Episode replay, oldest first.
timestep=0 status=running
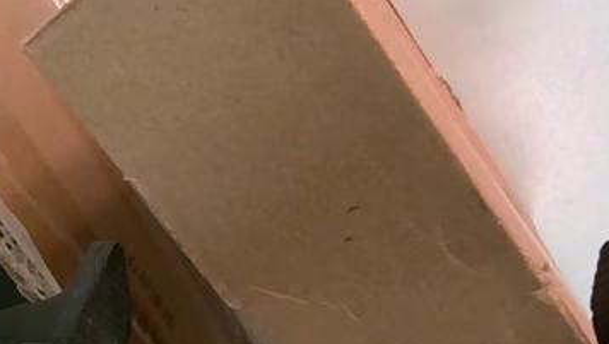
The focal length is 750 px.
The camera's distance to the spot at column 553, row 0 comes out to 0.362 m.
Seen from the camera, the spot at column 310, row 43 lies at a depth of 0.125 m.
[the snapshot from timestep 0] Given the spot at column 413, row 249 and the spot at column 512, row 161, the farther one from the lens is the spot at column 512, row 161.
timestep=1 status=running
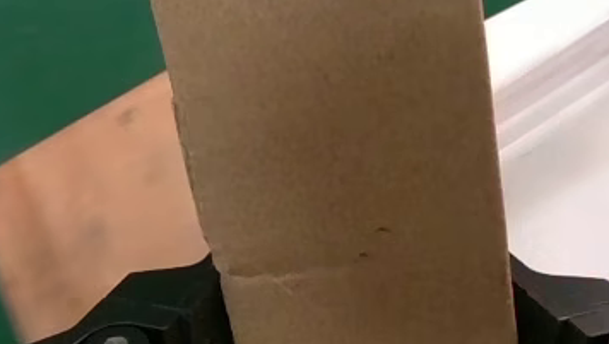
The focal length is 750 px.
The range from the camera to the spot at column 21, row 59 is 0.672 m.
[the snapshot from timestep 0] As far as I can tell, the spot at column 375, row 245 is 0.134 m from the camera.
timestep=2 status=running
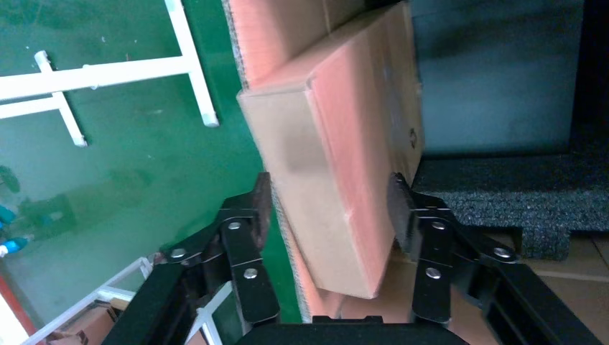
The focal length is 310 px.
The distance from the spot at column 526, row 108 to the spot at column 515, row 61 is 0.055 m.
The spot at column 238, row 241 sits 0.110 m from the camera.
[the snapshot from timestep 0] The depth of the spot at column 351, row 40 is 0.124 m.
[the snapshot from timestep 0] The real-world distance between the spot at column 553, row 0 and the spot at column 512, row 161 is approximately 0.083 m.
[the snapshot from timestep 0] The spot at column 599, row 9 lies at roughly 0.363 m from the camera.
